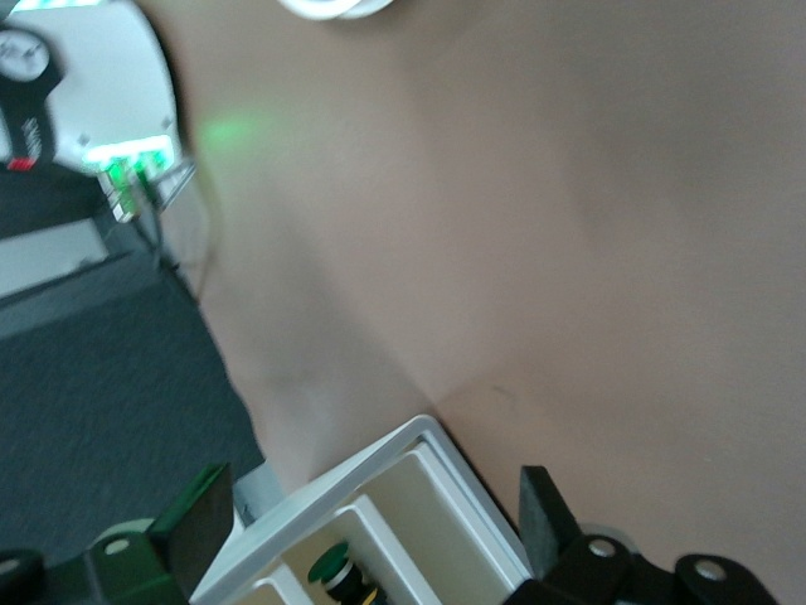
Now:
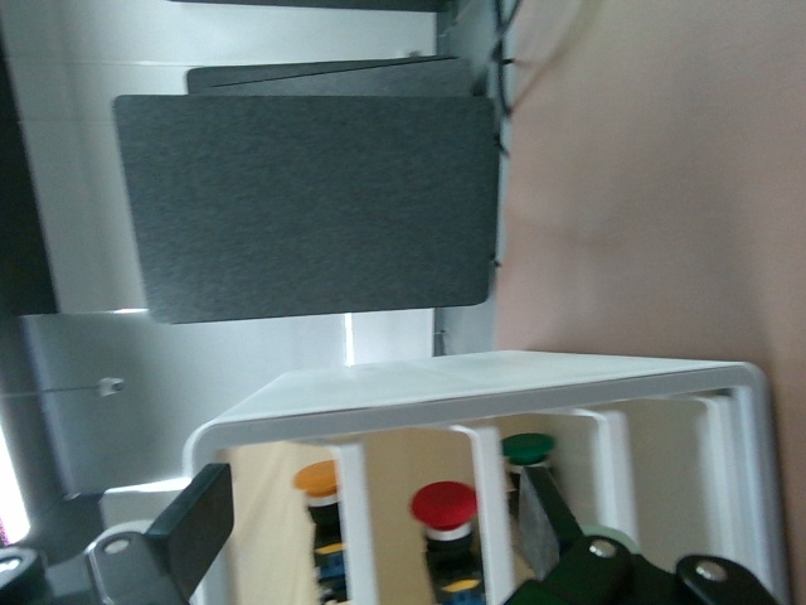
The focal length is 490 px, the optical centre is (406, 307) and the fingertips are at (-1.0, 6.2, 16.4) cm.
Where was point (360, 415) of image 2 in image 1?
out of view
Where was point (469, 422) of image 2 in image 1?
[263, 573]
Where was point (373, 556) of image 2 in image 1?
out of view
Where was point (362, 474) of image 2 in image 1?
out of view
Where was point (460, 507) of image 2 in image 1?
out of view
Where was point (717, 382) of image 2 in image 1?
[411, 436]
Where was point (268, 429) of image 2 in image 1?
out of view
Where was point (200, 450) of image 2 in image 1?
out of view
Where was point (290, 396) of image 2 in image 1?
out of view
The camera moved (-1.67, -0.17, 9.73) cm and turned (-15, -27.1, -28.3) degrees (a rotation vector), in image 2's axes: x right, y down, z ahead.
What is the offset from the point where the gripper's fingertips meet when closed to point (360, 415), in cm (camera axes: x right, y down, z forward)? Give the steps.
In image 1: out of view, so can't triangulate
Estimated depth: about 22.2 cm
Right of the camera = (x - centre x) * depth / focal length = (360 - 406) * 22.2 / 490 = -2.1 cm
Down from the camera = (y - centre y) * depth / focal length = (415 - 307) * 22.2 / 490 = 4.9 cm
Offset = (right, down, depth) - fingertips = (-2.1, 4.9, 22.2) - (-1.0, 6.2, 16.4) = (-1.1, -1.3, 5.8) cm
Is that point where the fingertips would close? no
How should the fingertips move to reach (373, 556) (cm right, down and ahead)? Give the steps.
In image 1: out of view, so can't triangulate
Estimated depth: about 22.6 cm
Right of the camera = (x - centre x) * depth / focal length = (373 - 406) * 22.6 / 490 = -1.5 cm
Down from the camera = (y - centre y) * depth / focal length = (556 - 307) * 22.6 / 490 = 11.5 cm
Offset = (right, down, depth) - fingertips = (-1.5, 11.5, 22.6) - (-1.0, 6.2, 16.4) = (-0.5, 5.3, 6.2) cm
Is that point where the fingertips would close? no
